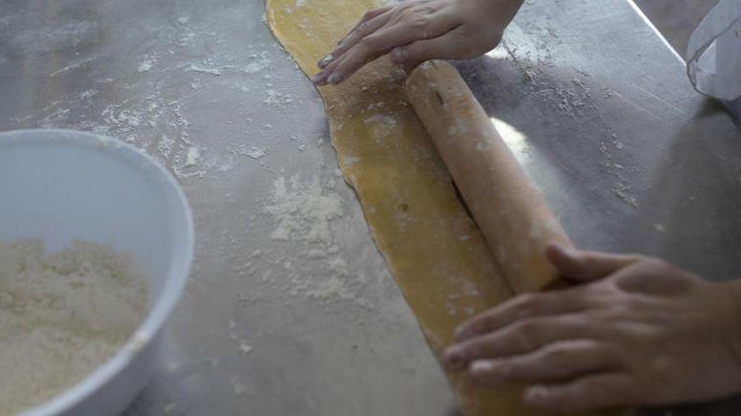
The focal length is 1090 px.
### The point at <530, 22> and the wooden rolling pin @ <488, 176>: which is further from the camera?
point at <530, 22>

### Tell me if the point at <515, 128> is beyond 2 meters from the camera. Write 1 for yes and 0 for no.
0

